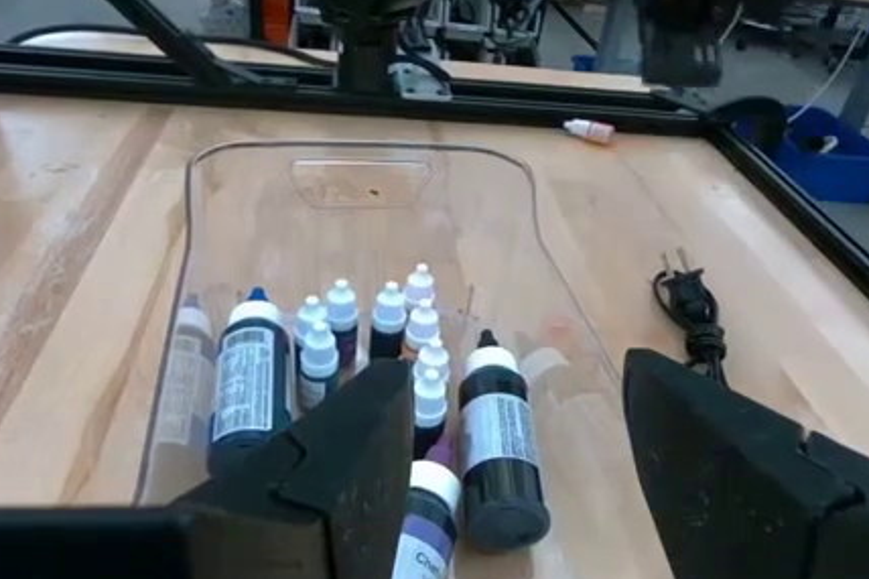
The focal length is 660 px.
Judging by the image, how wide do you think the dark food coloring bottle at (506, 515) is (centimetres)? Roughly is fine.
The physical width of the dark food coloring bottle at (506, 515) comes out to 3 centimetres.
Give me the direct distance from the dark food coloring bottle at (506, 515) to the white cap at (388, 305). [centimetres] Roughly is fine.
The distance from the dark food coloring bottle at (506, 515) to the white cap at (388, 305) is 12 centimetres.
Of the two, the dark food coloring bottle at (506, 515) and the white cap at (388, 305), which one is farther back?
As for the dark food coloring bottle at (506, 515) and the white cap at (388, 305), the farther away is the white cap.
